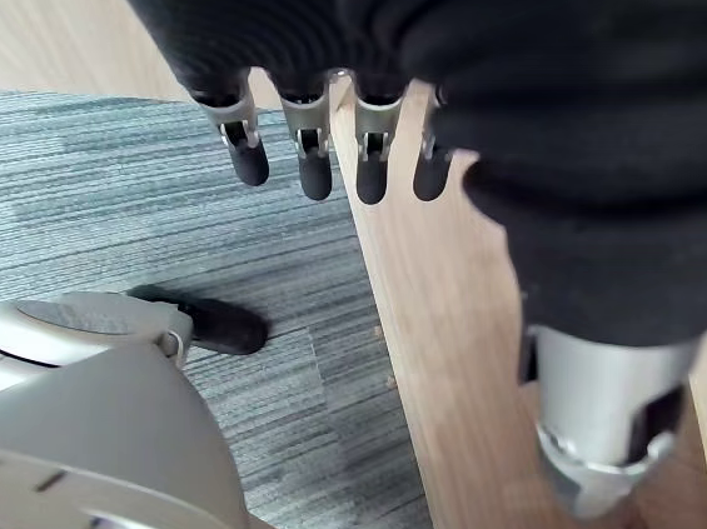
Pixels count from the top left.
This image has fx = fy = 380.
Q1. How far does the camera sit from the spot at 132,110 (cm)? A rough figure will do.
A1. 54

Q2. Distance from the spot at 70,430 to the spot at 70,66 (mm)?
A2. 463

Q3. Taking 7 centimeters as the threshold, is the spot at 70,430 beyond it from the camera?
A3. Yep

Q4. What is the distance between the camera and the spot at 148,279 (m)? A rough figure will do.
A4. 0.53

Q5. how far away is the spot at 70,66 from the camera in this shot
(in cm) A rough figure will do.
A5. 41

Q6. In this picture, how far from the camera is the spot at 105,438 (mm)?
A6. 106

